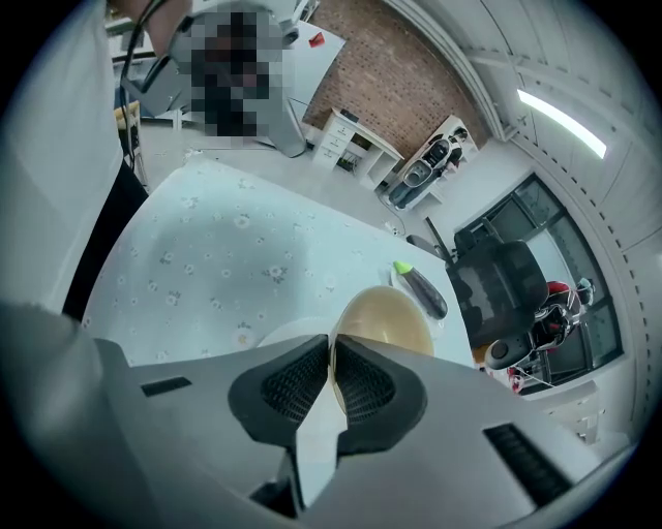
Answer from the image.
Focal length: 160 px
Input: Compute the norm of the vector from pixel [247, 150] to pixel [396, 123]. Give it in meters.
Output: 2.34
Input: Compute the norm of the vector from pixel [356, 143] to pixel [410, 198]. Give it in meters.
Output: 1.35
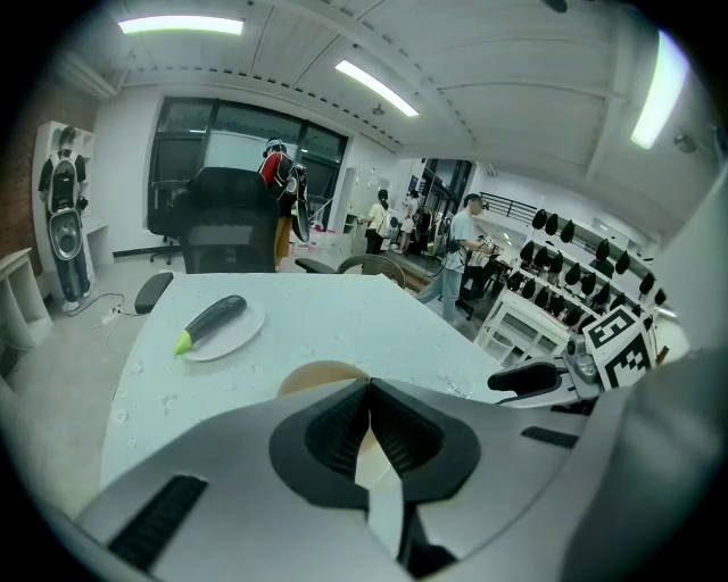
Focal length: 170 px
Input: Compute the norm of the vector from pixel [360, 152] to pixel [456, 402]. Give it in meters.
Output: 4.03
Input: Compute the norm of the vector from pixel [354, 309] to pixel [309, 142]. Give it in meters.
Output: 3.76
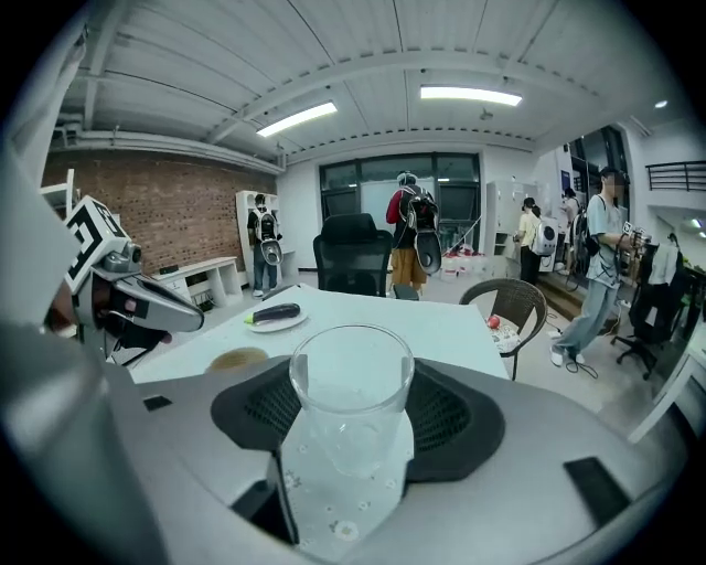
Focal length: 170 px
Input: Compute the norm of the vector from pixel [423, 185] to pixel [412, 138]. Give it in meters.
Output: 0.95
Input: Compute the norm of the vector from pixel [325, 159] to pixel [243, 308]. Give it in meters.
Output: 3.40
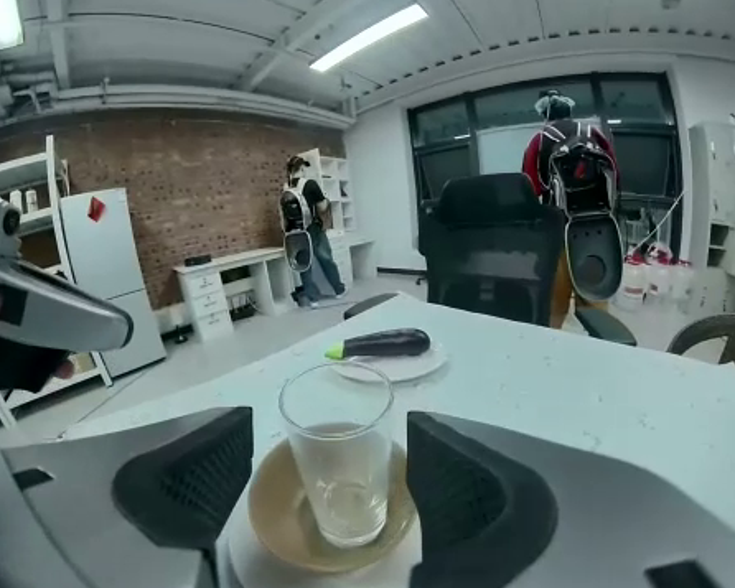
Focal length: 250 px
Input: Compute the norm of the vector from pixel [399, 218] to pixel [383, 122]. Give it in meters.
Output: 1.49
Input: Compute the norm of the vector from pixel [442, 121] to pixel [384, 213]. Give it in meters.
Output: 1.61
